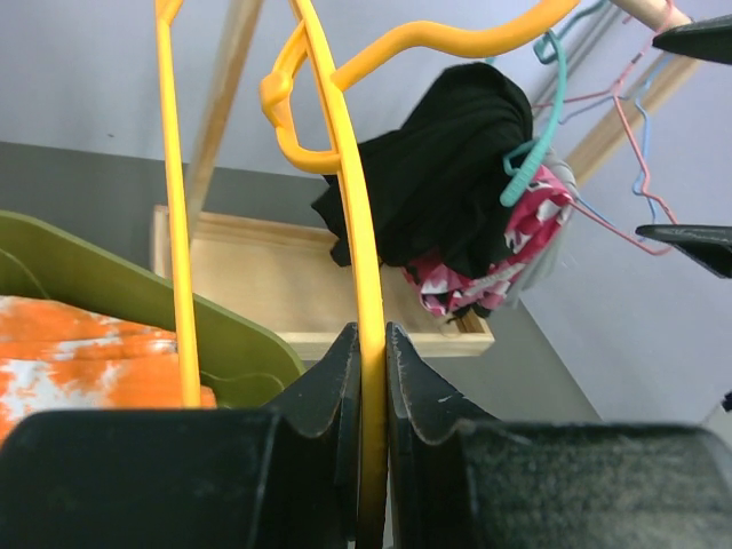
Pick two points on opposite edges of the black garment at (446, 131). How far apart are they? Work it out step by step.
True span ≈ 24.0 cm
Opposite edges: (429, 250), (456, 67)
Span in pixels = √((456 − 429)² + (250 − 67)²) = 185 px
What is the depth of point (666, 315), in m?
0.848
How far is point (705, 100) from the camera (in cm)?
79.4
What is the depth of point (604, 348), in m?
0.942
